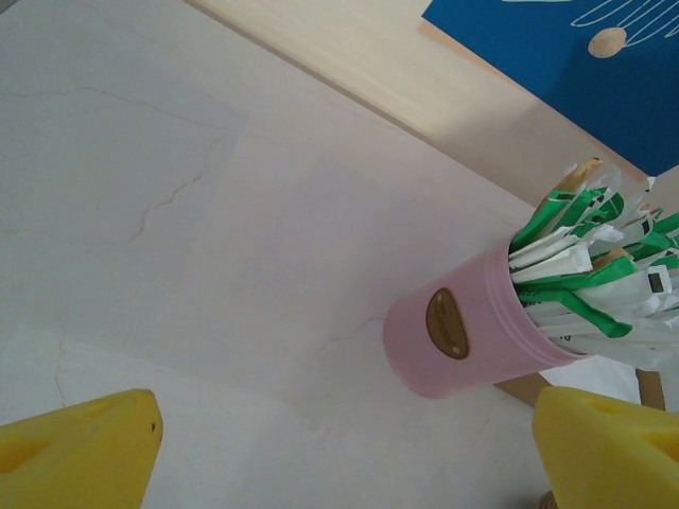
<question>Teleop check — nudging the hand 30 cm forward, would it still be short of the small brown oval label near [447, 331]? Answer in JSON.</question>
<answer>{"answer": false}</answer>
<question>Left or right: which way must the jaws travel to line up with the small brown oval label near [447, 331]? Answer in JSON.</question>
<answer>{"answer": "right"}</answer>
